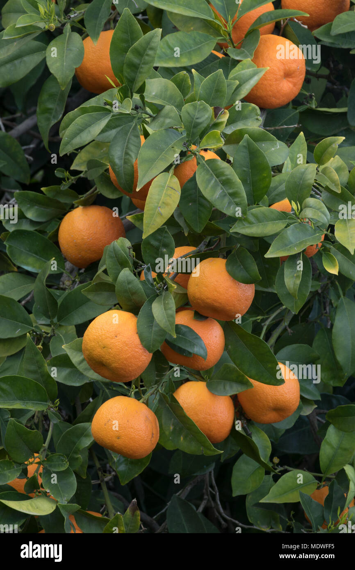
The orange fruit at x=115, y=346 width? 7.0 cm
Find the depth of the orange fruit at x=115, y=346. 81.8 cm
